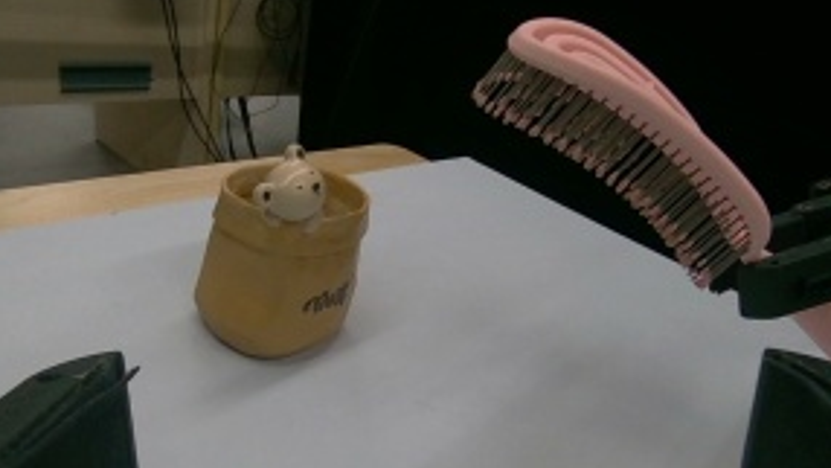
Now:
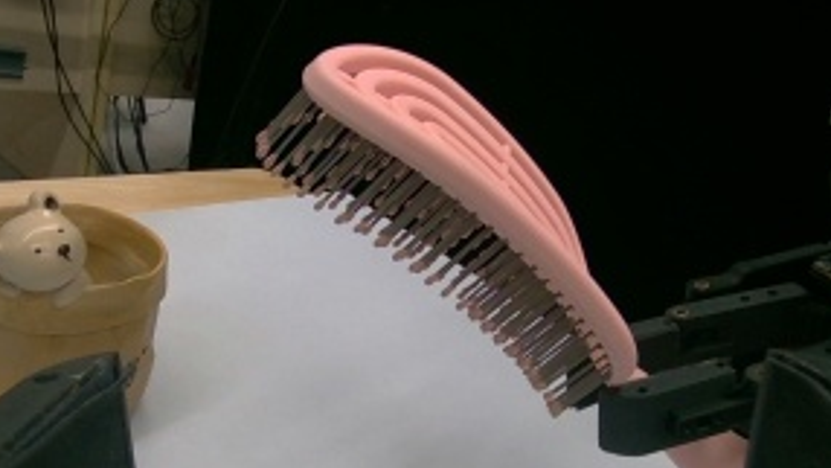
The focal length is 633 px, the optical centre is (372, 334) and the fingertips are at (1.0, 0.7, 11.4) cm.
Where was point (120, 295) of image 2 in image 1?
[345, 225]
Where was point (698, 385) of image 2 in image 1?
[823, 255]
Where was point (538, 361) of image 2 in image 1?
[689, 237]
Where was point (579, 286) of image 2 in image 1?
[724, 170]
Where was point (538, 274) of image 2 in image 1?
[688, 168]
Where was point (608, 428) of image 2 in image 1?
[747, 295]
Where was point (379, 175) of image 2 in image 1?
[564, 108]
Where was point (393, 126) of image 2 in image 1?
[582, 66]
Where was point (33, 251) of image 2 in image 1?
[296, 188]
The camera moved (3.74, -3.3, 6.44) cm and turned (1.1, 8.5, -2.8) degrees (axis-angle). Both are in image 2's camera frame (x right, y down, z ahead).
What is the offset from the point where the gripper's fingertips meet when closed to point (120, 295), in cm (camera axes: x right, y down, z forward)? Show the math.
In image 1: (345, 225)
Lens distortion: small
Corrected for the turn = (345, 225) rotated by (-1.1, -8.5, 2.8) degrees = (255, 232)
Disparity in x = 255 − 120 = 135 px
Pixels from centre = 255 − 372 = -117 px
Depth = (focal length × move right − pixels from centre × move ahead) / disparity = (633 × 3.74 − (-117) × 6.44) / 135 = (2367.42 − (-753.48)) / 135 = 3120.9 / 135 = 23.1 cm
Right of the camera = (x − centre x) × depth / focal length = (120 − 372) × 23.1 / 633 = -9.2 cm
Down from the camera = (y − centre y) × depth / focal length = (295 − 334) × 23.1 / 633 = -1.4 cm
From the fingertips = (right, down, depth) − fingertips = (-9.2, -1.4, 23.1) − (1.0, 0.7, 11.4) = (-10.2, -2.1, 11.7) cm
Would the fingertips close on that exact spot? no
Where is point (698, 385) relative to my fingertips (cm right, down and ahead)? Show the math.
In image 1: (823, 255)
Lens distortion: small
Corrected for the turn = (823, 255) rotated by (-1.1, -8.5, 2.8) degrees = (696, 292)
Disparity in y = 292 − 385 = -93 px
Pixels from centre = 292 − 334 = -42 px
Depth = (focal length × move down − pixels from centre × move ahead) / disparity = (633 × (-3.3) − (-42) × 6.44) / (-93) = (-2088.9 − (-270.48)) / (-93) = -1818.42 / (-93) = 19.6 cm
Right of the camera = (x − centre x) × depth / focal length = (698 − 372) × 19.6 / 633 = 10.1 cm
Down from the camera = (y − centre y) × depth / focal length = (385 − 334) × 19.6 / 633 = 1.6 cm
From the fingertips = (right, down, depth) − fingertips = (10.1, 1.6, 19.6) − (1.0, 0.7, 11.4) = (9.1, 0.9, 8.2) cm
Would the fingertips close on that exact spot? no
